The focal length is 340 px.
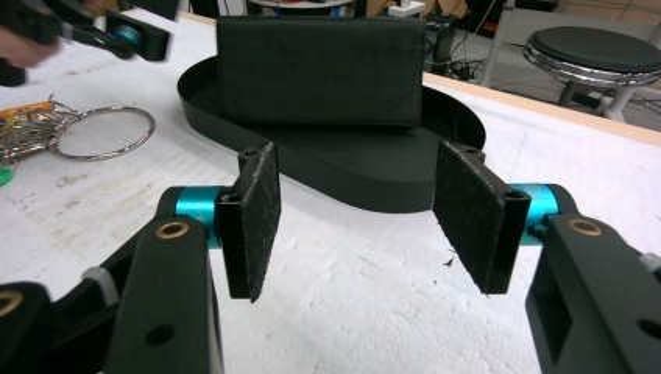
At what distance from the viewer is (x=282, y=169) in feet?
0.87

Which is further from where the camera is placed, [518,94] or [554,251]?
[518,94]

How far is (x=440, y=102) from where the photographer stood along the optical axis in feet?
1.05

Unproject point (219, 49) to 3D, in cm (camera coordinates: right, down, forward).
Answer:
(-10.5, -12.9, 31.8)

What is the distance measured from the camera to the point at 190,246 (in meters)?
0.07

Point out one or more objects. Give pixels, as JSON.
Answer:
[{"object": "key ring", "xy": [105, 133]}]

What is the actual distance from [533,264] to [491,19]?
2.42 m

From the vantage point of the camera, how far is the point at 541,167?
0.28 metres

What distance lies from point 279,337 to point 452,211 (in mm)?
117

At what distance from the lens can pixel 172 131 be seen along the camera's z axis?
314 mm

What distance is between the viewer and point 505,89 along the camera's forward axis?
182.7 cm

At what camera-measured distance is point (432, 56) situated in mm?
1654

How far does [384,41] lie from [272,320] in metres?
0.24

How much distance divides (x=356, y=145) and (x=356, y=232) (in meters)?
0.10

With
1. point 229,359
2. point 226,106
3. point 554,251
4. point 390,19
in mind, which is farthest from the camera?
point 226,106

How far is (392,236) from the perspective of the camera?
0.737ft

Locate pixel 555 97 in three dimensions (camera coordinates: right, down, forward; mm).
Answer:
(1182, -467, 1763)

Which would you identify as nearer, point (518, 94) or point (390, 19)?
point (390, 19)
